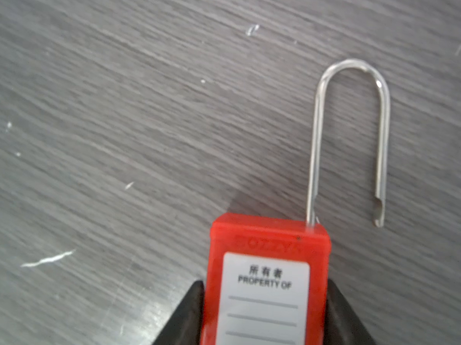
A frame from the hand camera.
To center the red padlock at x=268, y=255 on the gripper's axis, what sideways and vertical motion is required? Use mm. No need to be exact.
Right 3mm / up 24mm.

